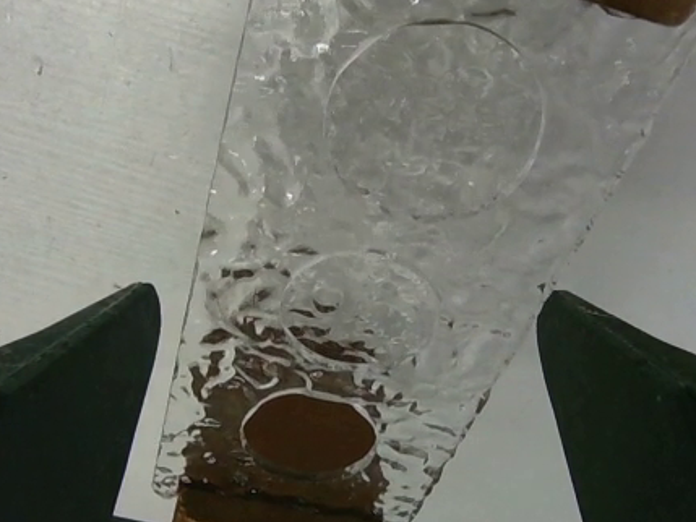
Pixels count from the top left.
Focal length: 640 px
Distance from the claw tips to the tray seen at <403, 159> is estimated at 44 mm.
